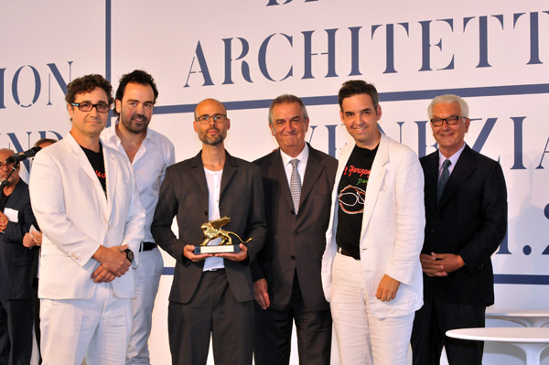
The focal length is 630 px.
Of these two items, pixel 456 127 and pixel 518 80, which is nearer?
pixel 456 127

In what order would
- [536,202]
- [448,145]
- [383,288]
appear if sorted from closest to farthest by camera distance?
[383,288] → [448,145] → [536,202]

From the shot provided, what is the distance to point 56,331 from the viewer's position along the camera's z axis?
3.06 metres

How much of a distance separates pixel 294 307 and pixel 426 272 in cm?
81

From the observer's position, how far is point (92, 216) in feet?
10.5

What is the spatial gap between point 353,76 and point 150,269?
2.26 metres

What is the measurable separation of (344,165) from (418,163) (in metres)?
0.42

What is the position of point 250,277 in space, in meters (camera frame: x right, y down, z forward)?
(-0.14, 0.55, 3.59)

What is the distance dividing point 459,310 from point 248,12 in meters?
3.07

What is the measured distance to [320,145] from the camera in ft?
16.8

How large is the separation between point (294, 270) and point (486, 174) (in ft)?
4.16

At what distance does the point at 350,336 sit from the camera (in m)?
3.39

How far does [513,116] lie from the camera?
4664 millimetres

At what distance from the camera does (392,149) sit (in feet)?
11.0

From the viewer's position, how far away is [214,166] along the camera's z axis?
3697mm

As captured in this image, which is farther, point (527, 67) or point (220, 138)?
point (527, 67)

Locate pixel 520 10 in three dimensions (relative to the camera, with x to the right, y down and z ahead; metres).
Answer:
(1.83, -1.28, 4.66)

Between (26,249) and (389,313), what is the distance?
9.88ft

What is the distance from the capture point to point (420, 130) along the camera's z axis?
4.88m

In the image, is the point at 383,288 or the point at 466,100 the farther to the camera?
the point at 466,100

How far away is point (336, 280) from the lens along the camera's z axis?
345 cm

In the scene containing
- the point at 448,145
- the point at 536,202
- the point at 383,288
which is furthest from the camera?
the point at 536,202

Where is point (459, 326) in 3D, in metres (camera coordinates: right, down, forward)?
(1.07, 0.83, 3.63)
